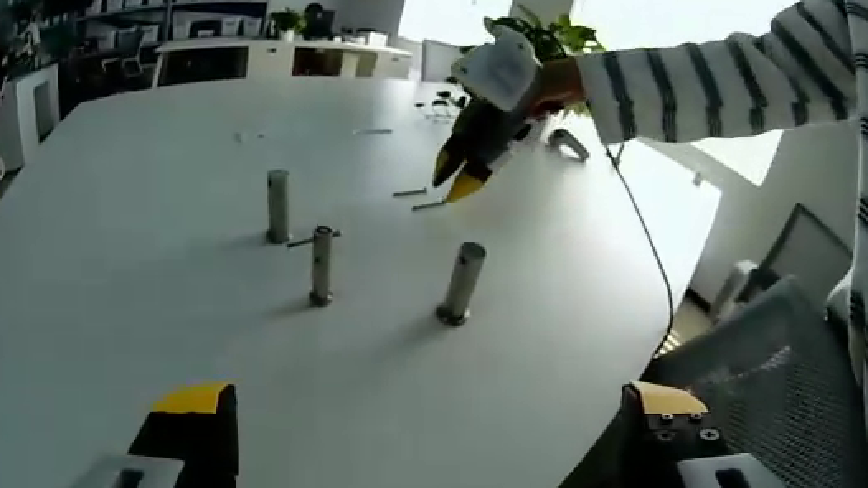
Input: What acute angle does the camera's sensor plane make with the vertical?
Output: ~33°.
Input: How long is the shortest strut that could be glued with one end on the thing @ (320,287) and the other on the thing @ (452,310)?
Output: ~8.5 centimeters.
